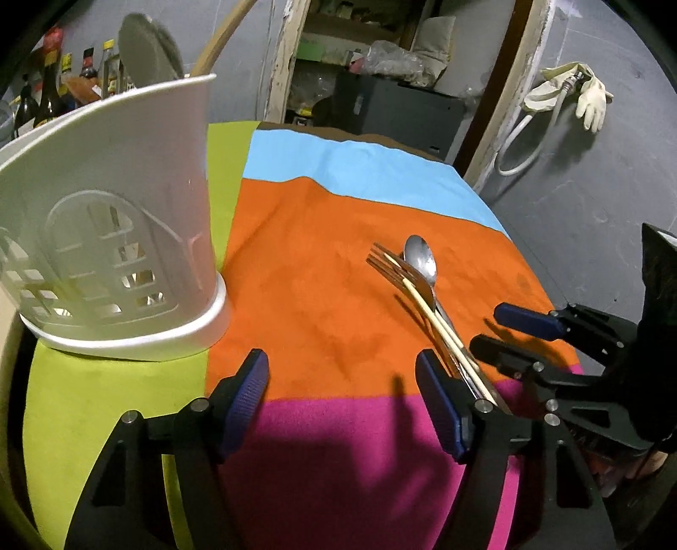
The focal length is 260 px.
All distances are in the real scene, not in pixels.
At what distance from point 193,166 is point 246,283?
3.90 inches

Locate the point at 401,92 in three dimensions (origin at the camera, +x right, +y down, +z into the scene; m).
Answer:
(0.250, -0.777, 0.814)

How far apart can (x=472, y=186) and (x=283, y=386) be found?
0.962m

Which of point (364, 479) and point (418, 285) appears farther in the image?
point (418, 285)

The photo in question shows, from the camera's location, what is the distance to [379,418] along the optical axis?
123 mm

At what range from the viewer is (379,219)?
23.8cm

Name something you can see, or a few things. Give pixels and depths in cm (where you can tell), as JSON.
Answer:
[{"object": "white slotted utensil holder", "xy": [114, 237]}, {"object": "metal fork", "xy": [392, 265], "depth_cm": 19.3}]

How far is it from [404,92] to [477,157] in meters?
0.400

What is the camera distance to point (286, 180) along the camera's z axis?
0.751 ft

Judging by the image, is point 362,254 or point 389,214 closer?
point 362,254

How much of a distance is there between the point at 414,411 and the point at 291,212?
0.563 feet

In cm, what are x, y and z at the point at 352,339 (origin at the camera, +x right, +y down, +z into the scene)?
(0.8, 3.2, 15.2)

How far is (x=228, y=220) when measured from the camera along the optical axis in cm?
18.7

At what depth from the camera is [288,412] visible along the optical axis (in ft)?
0.379

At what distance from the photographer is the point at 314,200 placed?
0.727 ft

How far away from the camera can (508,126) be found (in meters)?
0.602

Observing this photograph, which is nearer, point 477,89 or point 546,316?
point 546,316

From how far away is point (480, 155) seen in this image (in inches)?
29.17
